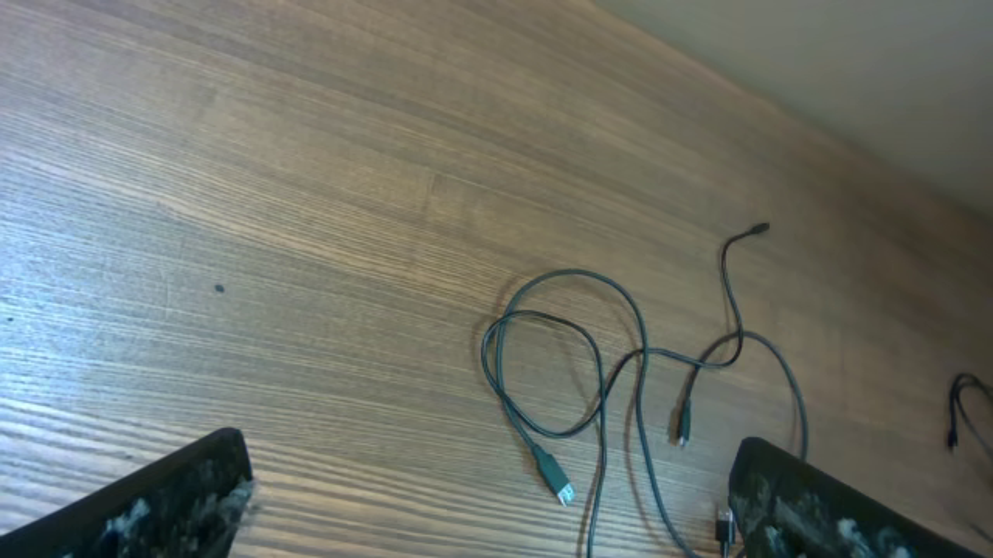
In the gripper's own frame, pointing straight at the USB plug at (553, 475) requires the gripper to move down.
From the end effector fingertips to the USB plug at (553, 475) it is 29.1 cm.
